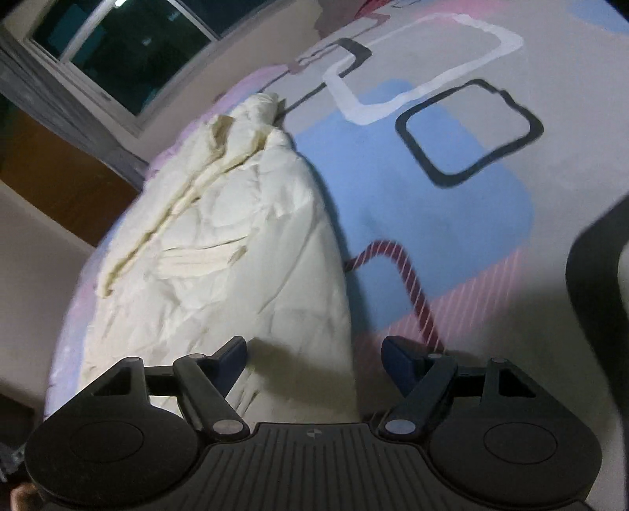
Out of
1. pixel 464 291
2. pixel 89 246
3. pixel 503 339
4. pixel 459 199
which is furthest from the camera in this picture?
pixel 89 246

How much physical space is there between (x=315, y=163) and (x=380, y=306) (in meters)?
0.182

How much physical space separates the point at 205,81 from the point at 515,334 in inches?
86.51

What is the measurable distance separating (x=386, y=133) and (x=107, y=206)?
2.621 meters

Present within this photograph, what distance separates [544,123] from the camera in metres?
0.161

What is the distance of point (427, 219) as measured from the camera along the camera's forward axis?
0.630 ft

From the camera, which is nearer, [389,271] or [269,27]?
[389,271]

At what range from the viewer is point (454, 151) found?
0.202 meters

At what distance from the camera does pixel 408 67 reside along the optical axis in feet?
0.964

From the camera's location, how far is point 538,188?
149 millimetres

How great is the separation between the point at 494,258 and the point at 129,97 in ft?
7.875

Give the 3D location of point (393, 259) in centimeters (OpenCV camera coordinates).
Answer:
(5.1, -0.9, 19.0)

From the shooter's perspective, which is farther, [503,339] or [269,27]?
[269,27]

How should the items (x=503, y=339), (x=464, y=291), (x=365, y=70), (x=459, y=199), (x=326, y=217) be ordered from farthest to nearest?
(x=365, y=70) > (x=326, y=217) > (x=459, y=199) > (x=464, y=291) > (x=503, y=339)

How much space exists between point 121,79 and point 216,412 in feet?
7.927

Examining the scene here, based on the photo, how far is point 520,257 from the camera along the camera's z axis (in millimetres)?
141

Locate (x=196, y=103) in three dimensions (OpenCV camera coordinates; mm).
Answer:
(-843, -1201, 1724)

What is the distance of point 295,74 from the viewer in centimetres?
51.3

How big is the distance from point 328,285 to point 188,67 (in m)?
2.158

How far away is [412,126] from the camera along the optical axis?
9.57 inches

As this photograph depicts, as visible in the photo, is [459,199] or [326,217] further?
[326,217]

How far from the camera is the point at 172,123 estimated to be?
1.775 metres

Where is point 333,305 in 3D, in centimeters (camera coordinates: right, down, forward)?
(1.0, 1.8, 17.1)
